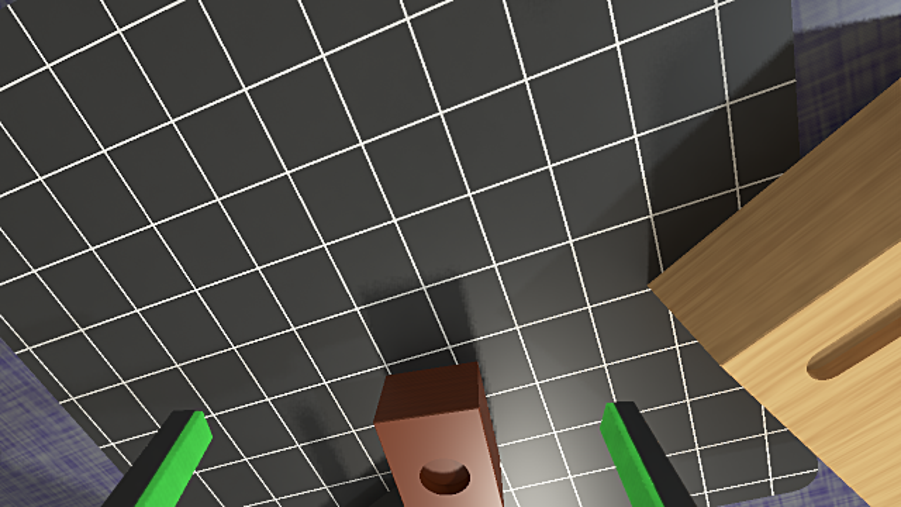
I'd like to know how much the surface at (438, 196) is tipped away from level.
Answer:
0 degrees
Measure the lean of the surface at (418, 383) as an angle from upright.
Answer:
0 degrees
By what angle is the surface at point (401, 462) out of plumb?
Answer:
90 degrees
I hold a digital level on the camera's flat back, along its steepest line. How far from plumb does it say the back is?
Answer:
68 degrees
